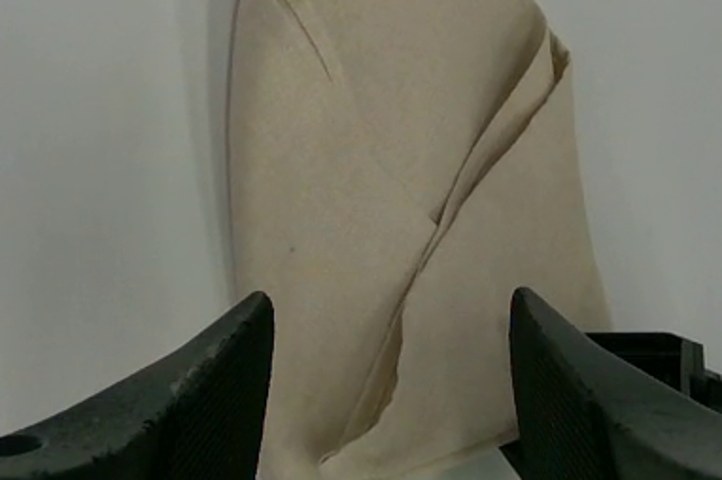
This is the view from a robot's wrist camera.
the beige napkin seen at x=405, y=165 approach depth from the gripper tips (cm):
19.0
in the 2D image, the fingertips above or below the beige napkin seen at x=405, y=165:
below
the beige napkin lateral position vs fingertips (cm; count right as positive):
+0.9
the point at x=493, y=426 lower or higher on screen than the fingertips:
lower
